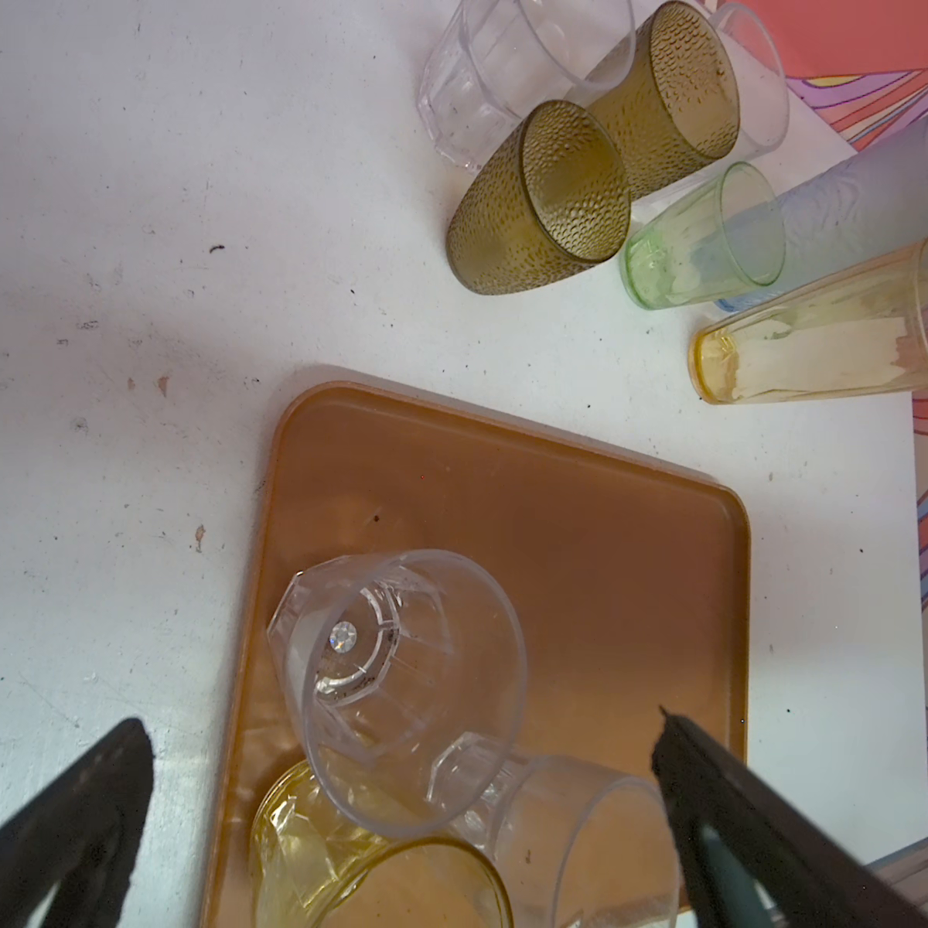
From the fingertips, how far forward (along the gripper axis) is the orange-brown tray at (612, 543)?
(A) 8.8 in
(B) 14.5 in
A

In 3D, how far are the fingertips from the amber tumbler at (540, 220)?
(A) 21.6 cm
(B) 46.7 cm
A

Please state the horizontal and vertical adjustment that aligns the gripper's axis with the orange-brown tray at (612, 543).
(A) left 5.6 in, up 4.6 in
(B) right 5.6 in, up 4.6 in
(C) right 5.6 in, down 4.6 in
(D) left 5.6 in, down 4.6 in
C

